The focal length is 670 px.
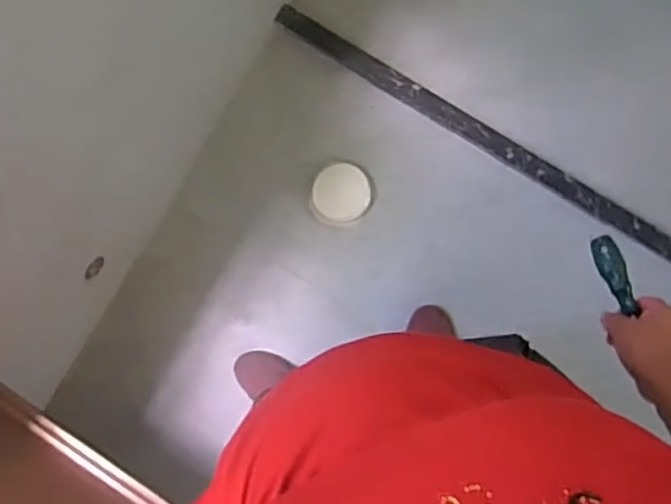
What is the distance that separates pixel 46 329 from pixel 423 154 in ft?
2.48

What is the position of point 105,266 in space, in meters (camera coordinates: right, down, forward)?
(-0.424, 0.026, 1.222)

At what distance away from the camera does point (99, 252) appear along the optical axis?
1.19m

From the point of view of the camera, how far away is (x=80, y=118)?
3.509 ft

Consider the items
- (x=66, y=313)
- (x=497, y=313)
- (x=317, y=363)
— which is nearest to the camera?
(x=317, y=363)

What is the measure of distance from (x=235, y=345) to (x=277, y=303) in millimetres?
125

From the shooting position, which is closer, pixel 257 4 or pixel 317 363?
pixel 317 363

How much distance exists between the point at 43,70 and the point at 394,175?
655 millimetres

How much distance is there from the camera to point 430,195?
130.6cm

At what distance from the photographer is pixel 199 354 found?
1319 millimetres

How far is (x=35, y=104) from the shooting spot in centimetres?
98.7

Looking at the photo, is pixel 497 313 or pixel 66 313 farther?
pixel 497 313

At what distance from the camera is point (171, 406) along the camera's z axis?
1.32 meters

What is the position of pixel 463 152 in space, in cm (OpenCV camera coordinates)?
(24.3, -19.0, 127.1)

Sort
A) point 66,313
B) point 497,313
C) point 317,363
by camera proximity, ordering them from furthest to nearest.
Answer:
point 497,313 → point 66,313 → point 317,363

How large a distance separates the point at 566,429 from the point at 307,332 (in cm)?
99.9

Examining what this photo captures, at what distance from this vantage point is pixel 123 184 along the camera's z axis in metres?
1.19

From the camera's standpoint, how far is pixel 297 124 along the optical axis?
1341 millimetres

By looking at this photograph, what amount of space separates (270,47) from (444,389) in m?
1.07

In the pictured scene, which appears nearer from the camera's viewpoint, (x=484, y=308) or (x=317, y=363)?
(x=317, y=363)

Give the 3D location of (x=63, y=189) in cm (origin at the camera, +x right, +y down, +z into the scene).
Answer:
(-43.7, -10.1, 106.6)

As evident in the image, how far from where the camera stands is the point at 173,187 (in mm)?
1296

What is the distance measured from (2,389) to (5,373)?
0.094 ft
